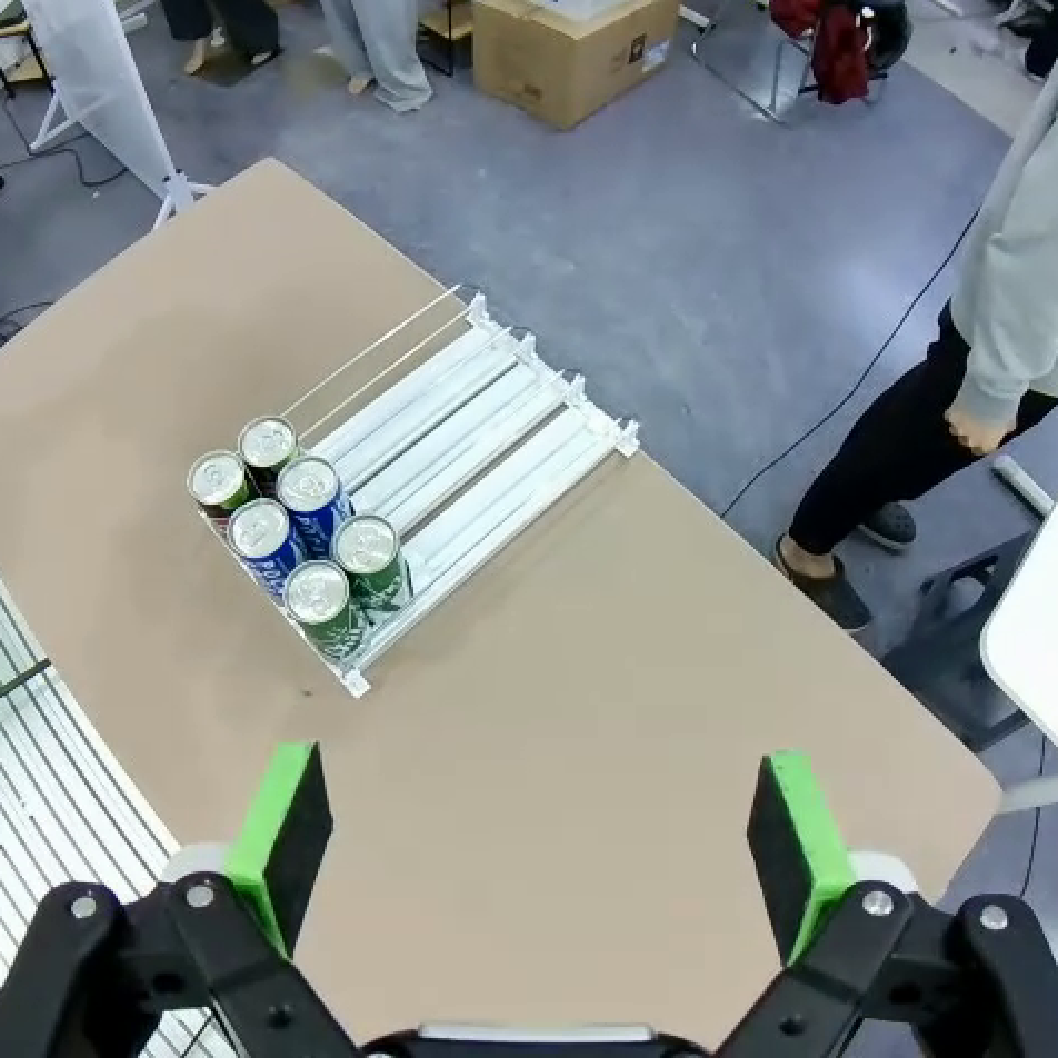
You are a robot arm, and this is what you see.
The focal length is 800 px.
<question>Is the green can at [321, 603] wider than a width of 0.092 m? True or false?</question>
<answer>false</answer>
<question>How must the blue-white can at [307, 485] translate in the camera frame (left/right, up/down, forward/back) to arrive where the rack at [465, 452] is? [m]</question>
<answer>right 0.116 m, up 0.045 m, forward 0.170 m</answer>
<question>In camera-relative terms, what left/right, up/down and forward/back movement carries the rack at [465, 452] to the position of the green can at [321, 603]? [m]</question>
<answer>left 0.096 m, down 0.138 m, back 0.205 m</answer>
